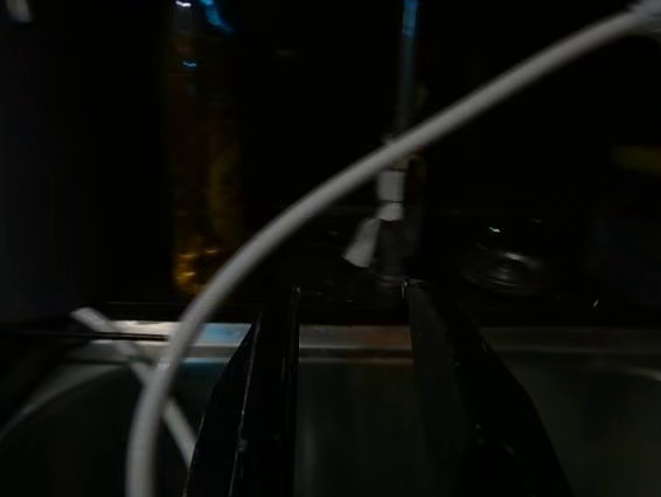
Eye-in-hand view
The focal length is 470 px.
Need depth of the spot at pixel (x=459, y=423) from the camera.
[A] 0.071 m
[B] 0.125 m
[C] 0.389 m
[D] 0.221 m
A

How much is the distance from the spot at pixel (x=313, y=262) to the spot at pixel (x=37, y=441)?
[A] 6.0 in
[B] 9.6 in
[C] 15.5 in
B

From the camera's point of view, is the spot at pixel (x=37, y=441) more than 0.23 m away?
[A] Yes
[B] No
A

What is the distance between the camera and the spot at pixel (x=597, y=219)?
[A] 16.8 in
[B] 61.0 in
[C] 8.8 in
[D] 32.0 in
A

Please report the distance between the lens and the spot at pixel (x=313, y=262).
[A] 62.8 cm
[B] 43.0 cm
B

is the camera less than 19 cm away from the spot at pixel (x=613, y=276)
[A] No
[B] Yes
A

